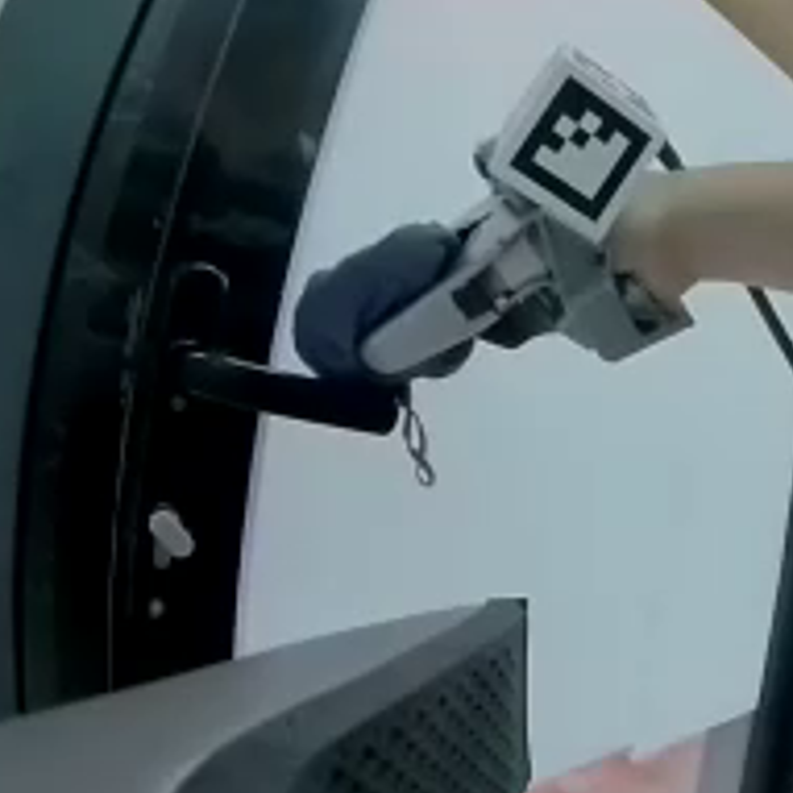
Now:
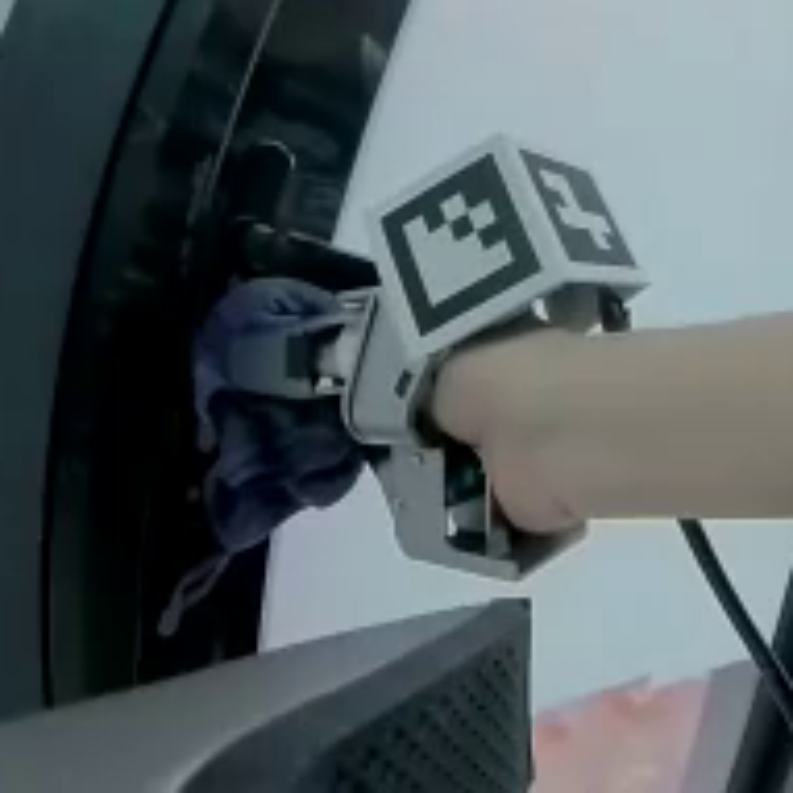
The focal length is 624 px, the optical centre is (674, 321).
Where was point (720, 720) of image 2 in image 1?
[720, 773]
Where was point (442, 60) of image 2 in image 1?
[373, 145]
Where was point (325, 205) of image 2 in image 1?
[265, 311]
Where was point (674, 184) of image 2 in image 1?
hidden
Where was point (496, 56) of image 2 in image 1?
[425, 146]
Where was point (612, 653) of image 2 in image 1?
[594, 719]
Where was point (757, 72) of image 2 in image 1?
[692, 134]
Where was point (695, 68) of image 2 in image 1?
hidden
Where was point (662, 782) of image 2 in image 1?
out of view
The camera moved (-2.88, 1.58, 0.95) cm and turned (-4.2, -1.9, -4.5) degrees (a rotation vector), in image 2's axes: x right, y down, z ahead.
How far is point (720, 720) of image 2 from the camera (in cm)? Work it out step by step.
Match in image 1: (720, 773)
Lens distortion: too large to triangulate
Depth ≈ 80.8 cm
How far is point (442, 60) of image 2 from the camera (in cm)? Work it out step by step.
Match in image 1: (373, 145)
Lens distortion: too large to triangulate
Depth ≈ 38.4 cm
